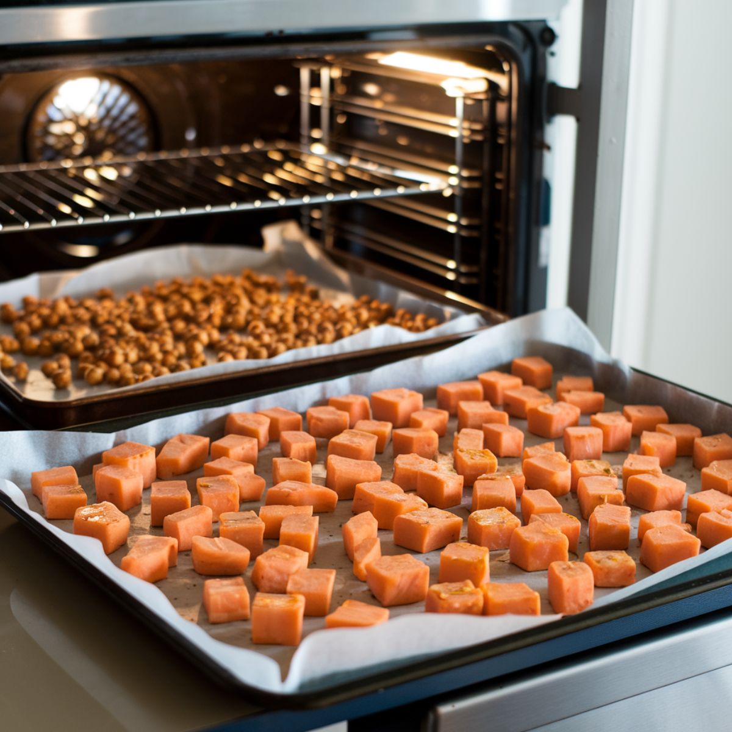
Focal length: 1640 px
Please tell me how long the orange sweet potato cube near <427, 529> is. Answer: approximately 1.2 inches
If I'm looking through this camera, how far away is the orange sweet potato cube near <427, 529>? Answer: approximately 28.9 inches
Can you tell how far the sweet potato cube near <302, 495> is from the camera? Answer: approximately 30.1 inches
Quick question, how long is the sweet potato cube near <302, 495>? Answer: approximately 1.3 inches
